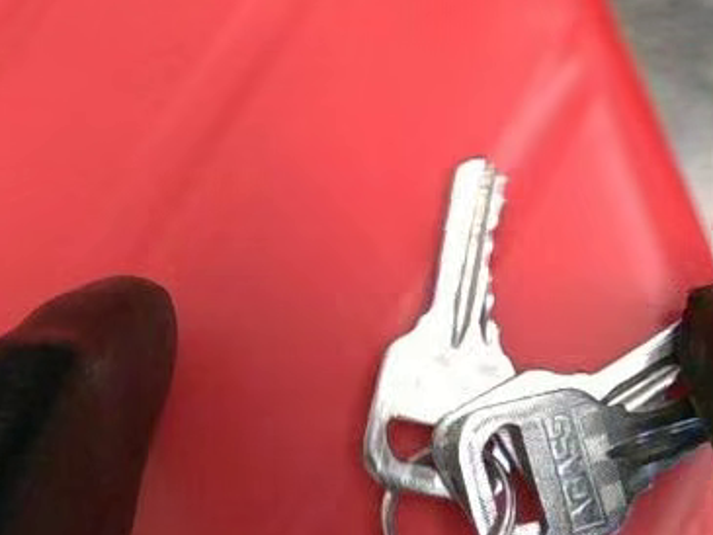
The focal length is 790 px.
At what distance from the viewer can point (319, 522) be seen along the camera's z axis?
0.333ft

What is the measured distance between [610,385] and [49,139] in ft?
0.290

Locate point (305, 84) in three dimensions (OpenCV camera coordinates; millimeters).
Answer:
(-8, -27, 117)

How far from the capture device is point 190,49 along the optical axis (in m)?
0.121

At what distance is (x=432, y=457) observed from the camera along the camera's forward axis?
9.8 cm

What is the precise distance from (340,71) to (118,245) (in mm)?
41

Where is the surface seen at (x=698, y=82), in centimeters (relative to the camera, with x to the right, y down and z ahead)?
(25.4, -13.7, 57.2)

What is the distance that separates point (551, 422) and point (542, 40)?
0.185 feet

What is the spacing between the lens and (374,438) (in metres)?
0.099

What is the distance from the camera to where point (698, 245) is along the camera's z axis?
10.8cm

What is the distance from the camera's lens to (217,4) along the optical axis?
0.408 feet

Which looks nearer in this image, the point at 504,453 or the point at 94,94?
the point at 504,453

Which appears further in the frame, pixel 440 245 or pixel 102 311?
pixel 440 245

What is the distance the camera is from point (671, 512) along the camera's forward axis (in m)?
0.101

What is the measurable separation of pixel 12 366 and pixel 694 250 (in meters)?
0.086

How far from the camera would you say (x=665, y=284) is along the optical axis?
0.106 meters

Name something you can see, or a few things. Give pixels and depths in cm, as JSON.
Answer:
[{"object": "keys", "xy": [508, 430], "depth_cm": 9.7}]

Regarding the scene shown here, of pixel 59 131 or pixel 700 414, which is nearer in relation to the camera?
pixel 700 414
